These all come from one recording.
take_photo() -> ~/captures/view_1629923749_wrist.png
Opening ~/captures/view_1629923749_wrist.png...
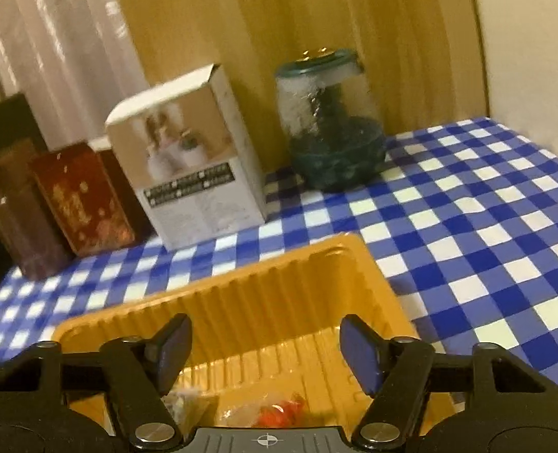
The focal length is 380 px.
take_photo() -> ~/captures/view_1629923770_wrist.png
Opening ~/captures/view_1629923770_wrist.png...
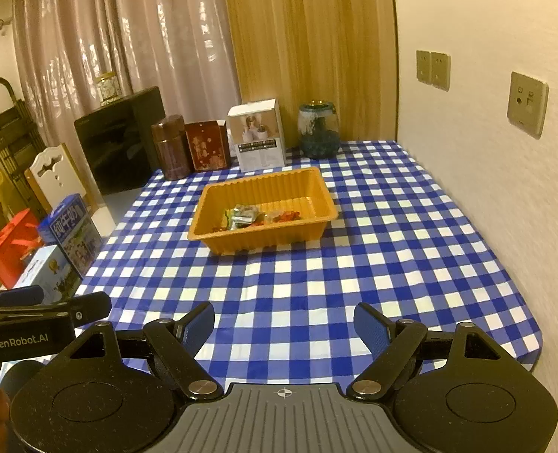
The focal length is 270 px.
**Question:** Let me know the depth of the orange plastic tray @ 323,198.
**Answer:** 55.4 centimetres

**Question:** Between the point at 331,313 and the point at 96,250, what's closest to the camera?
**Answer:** the point at 331,313

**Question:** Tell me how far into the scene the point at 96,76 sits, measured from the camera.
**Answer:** 140.0 centimetres

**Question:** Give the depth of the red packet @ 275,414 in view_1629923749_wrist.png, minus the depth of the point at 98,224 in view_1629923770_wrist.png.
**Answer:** -101.4 centimetres

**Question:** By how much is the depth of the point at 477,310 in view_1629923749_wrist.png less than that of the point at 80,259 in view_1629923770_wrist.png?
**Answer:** 64.9 centimetres

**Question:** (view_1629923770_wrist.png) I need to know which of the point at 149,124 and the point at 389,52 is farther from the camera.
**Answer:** the point at 149,124

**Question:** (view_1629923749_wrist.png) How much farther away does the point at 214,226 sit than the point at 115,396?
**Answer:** 39.3 centimetres

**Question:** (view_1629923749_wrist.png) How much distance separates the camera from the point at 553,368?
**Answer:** 20.1 centimetres

